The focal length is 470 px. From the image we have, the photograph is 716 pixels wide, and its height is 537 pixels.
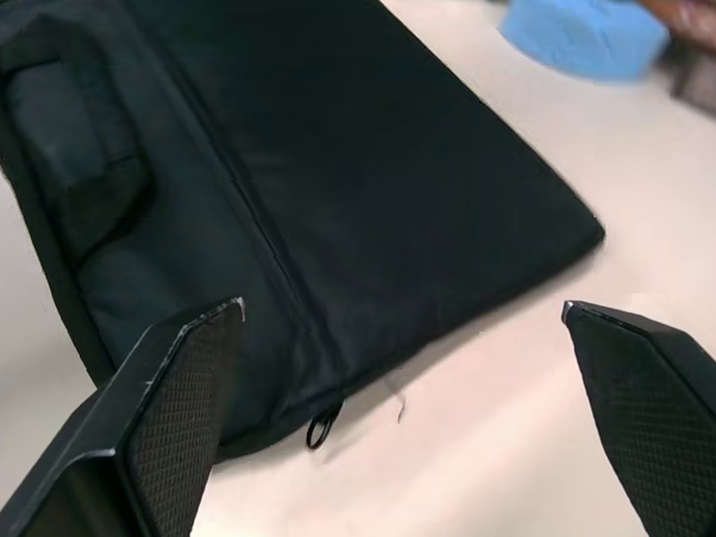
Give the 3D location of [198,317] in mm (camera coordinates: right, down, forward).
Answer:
(-28, 9, 83)

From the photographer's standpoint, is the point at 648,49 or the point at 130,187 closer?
the point at 130,187

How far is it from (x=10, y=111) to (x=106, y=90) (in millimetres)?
59

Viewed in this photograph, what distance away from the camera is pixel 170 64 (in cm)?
32.1

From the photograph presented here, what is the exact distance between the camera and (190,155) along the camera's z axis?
0.902ft

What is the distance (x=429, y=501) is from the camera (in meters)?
0.209

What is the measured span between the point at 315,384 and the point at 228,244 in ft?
0.281

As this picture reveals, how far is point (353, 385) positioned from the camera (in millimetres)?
220

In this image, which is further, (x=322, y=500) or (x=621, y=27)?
(x=621, y=27)

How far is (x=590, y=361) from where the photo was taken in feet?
0.308

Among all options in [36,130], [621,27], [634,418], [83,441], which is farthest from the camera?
[621,27]

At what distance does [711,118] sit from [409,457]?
45.4 cm

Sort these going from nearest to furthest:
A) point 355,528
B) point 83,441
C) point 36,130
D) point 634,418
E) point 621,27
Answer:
point 83,441
point 634,418
point 355,528
point 36,130
point 621,27

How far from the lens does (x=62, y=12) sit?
34.6 cm

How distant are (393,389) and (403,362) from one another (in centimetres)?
1.5

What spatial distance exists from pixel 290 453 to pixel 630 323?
0.560ft

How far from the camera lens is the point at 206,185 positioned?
0.262 meters

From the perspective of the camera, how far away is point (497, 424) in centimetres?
23.1

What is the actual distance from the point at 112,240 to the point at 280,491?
0.153 meters

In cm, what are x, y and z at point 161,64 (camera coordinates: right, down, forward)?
(-13.5, -14.0, 32.0)

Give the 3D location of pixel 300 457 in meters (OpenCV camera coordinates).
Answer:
(-0.026, 0.087, 0.212)

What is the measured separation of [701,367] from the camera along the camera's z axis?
0.224ft

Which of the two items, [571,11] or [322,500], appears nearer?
[322,500]
